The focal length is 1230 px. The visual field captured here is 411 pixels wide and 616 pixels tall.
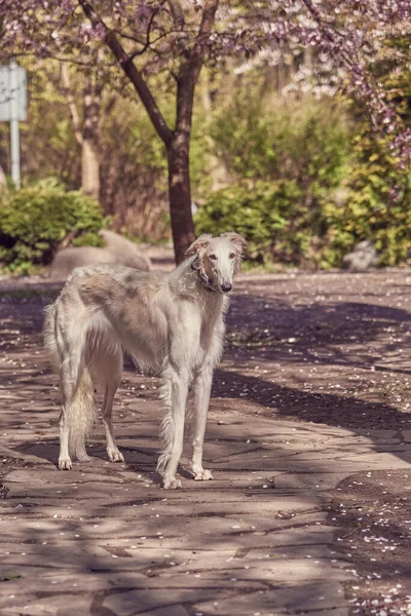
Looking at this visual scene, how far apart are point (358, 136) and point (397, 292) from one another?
4.98 metres

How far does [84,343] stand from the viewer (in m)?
7.91

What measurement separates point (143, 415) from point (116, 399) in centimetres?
79

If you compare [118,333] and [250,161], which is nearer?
[118,333]

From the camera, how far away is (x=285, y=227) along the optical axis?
2291 cm

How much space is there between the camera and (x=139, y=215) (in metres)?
31.0

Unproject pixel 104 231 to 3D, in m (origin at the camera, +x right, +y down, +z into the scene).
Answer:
(-1.95, -1.47, 23.73)

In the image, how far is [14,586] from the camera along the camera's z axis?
511cm

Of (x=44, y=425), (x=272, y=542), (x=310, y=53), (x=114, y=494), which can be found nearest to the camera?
(x=272, y=542)

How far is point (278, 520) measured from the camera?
6.23 meters

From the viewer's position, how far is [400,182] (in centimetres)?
2148

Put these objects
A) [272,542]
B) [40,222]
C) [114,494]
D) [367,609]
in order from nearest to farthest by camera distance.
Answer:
1. [367,609]
2. [272,542]
3. [114,494]
4. [40,222]

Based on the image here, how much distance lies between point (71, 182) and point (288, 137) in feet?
27.5

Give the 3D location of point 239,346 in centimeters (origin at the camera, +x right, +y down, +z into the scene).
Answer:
(38, 42, 1348)

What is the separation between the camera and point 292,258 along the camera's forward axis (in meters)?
23.6

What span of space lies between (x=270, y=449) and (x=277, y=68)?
55513mm

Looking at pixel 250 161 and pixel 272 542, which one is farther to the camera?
pixel 250 161

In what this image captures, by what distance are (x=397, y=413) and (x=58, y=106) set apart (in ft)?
79.7

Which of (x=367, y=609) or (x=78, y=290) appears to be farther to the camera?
(x=78, y=290)

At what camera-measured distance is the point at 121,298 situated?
765cm

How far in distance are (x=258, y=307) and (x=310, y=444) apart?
8510 mm

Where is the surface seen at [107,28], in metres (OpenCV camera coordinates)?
(-0.99, -2.84, 12.51)

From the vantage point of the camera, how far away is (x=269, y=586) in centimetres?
508
